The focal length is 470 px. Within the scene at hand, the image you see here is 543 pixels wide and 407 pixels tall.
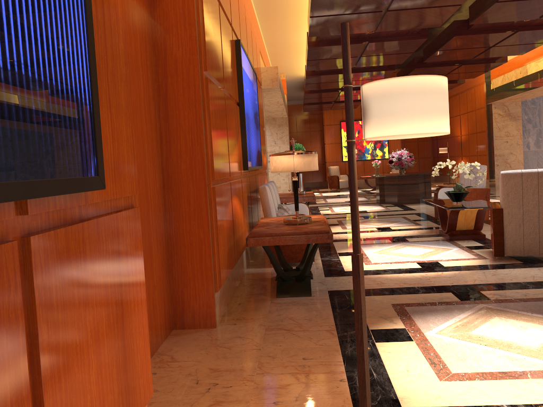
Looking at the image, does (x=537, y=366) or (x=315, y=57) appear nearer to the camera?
(x=537, y=366)

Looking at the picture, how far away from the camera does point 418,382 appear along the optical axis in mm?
2433

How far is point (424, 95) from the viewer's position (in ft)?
5.04

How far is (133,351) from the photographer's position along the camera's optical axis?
169 centimetres

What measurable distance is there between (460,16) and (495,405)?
32.2 feet

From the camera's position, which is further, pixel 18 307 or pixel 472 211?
pixel 472 211

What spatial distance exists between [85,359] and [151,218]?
1855 mm

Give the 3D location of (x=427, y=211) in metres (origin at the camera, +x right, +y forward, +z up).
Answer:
(3.27, 9.85, -0.57)

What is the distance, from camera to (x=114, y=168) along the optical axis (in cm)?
161

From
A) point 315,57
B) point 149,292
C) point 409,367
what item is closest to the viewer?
point 409,367

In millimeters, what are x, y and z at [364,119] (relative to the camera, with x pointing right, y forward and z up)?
(329, 1672, 232)

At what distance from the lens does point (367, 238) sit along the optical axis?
6948 millimetres

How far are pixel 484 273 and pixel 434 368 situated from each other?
7.45ft

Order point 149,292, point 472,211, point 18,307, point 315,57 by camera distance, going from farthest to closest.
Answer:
point 315,57, point 472,211, point 149,292, point 18,307

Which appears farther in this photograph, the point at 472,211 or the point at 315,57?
the point at 315,57

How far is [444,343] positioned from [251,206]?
328cm

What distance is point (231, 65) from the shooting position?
4.78 m

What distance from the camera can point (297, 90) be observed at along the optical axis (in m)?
19.4

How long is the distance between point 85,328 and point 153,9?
2.66m

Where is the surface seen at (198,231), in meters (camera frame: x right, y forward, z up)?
(-0.54, 3.43, -0.34)

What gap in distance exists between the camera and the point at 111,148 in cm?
160

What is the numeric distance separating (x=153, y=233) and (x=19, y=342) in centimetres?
214

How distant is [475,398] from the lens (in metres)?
2.24
